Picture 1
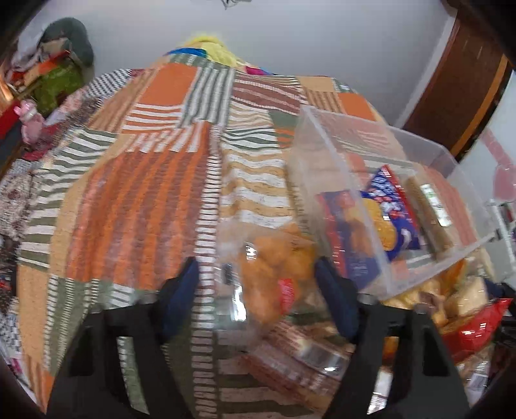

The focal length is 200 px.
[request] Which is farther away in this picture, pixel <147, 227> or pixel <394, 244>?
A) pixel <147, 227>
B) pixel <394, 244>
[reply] A
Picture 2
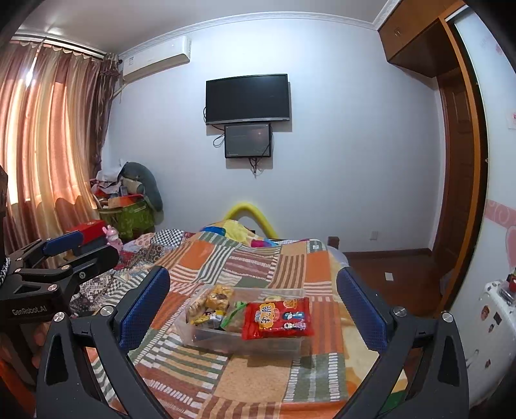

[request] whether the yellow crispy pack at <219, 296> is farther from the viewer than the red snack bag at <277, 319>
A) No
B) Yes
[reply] B
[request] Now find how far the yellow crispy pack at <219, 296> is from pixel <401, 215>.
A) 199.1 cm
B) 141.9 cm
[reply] A
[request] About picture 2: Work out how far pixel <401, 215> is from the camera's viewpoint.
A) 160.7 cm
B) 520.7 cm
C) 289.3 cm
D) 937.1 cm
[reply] A
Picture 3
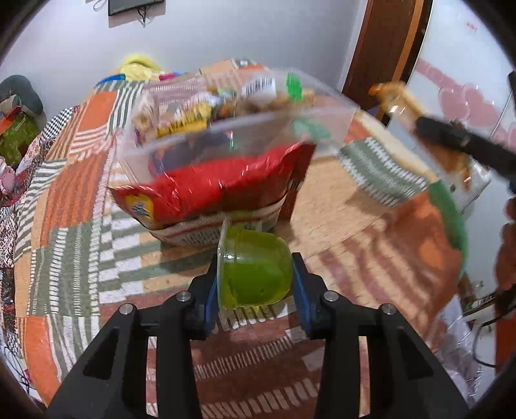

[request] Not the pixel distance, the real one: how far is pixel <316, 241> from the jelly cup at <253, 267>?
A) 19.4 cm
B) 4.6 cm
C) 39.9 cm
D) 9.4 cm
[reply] D
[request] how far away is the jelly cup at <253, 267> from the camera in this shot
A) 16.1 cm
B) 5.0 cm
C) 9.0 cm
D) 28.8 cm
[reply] C
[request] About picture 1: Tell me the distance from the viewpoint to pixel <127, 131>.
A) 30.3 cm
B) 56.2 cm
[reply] A
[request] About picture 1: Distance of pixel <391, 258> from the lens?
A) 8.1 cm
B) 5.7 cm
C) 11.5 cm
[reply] C
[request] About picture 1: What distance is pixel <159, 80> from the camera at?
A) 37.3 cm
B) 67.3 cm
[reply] A
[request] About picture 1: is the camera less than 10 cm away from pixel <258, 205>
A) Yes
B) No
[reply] B
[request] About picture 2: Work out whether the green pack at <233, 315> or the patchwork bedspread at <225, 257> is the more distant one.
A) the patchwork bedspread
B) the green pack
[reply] A
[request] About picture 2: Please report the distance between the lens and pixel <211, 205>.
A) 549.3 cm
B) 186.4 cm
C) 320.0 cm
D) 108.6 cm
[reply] B
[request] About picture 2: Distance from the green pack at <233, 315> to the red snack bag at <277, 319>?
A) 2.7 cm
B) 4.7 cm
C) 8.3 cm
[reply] C
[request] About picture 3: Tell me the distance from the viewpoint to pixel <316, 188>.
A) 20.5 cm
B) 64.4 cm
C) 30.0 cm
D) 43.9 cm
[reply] A
